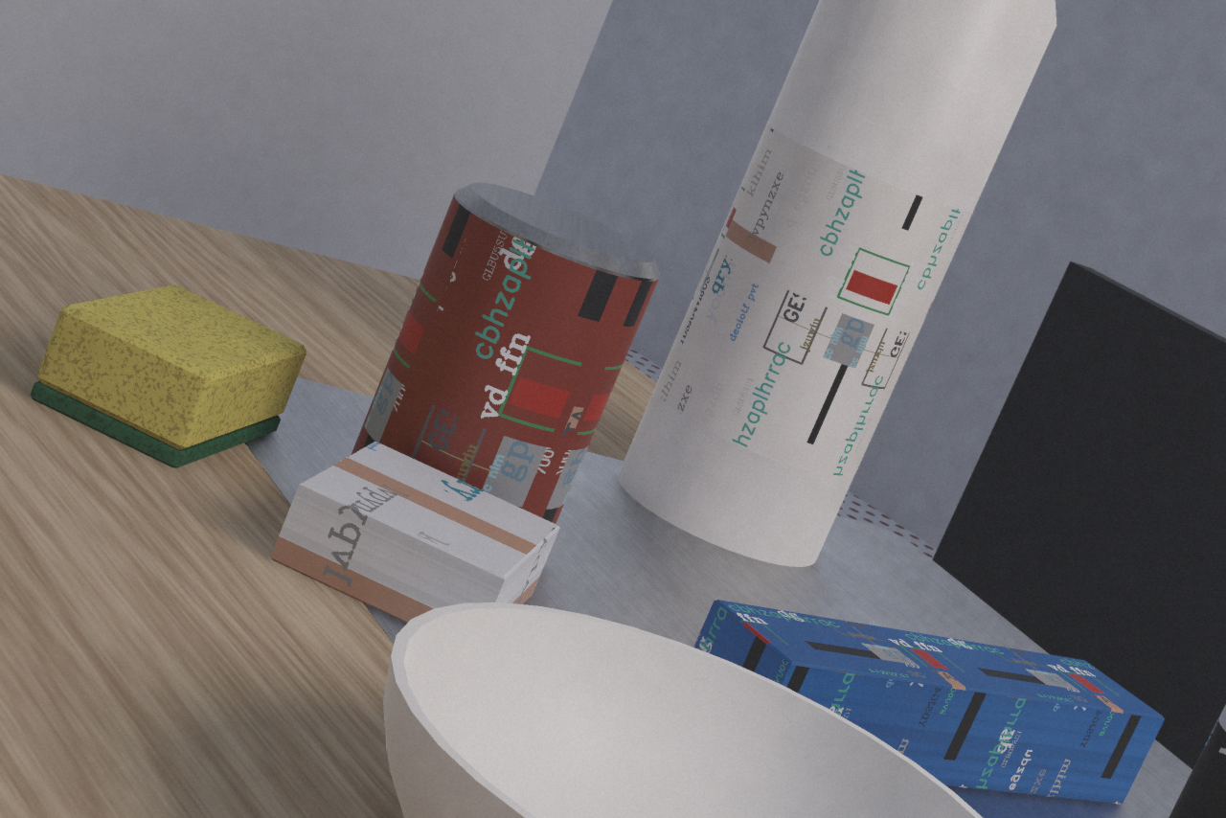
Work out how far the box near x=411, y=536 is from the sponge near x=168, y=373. The distance of the box near x=411, y=536 from the sponge near x=168, y=373 is about 11 cm.
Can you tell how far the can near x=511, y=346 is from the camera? The camera is separated from the can near x=511, y=346 by 75 cm.
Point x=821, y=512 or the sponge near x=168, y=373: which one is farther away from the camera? Given point x=821, y=512 and the sponge near x=168, y=373, the farther one from the lens is point x=821, y=512.
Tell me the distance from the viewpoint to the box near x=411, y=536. The depth of the box near x=411, y=536 is 68 cm.
